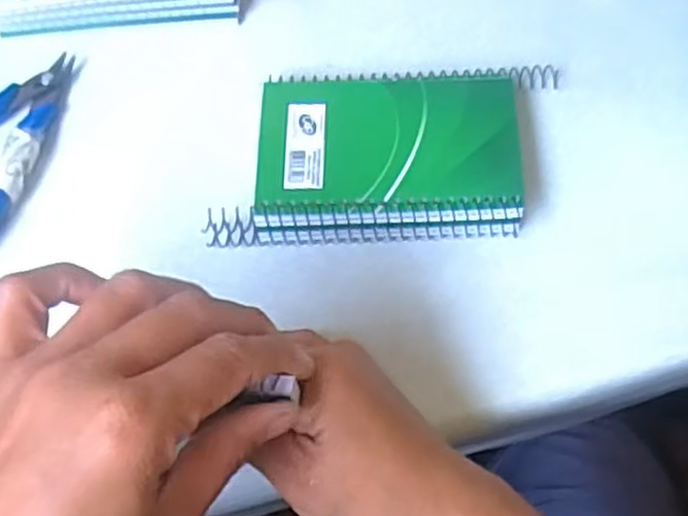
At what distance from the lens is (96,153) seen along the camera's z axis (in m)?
0.400

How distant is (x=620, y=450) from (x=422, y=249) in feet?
0.745

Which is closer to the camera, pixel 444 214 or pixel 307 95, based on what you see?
pixel 444 214

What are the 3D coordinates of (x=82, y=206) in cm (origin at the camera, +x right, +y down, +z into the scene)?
(-13.1, -2.6, 38.8)

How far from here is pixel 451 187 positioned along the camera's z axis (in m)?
0.350

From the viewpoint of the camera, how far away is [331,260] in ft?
1.176

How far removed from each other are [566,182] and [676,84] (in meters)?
0.085

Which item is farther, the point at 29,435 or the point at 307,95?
the point at 307,95

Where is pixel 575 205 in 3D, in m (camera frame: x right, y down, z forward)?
(0.119, -0.027, 0.364)

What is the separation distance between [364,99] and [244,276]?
0.110 meters

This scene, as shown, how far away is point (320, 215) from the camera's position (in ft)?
1.146

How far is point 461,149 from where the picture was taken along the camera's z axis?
35.9 centimetres

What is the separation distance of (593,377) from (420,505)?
0.112 metres

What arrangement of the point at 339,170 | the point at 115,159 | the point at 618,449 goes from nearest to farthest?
the point at 339,170 → the point at 115,159 → the point at 618,449

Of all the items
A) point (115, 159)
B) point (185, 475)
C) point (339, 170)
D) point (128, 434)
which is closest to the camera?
point (128, 434)

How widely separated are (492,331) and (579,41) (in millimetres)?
181

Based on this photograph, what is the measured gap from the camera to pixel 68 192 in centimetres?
39.2

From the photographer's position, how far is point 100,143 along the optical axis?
0.402 metres

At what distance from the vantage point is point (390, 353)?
1.107 ft

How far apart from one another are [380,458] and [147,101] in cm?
24.4

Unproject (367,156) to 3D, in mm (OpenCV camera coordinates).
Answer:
(12, -51, 363)

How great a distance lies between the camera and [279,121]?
375mm
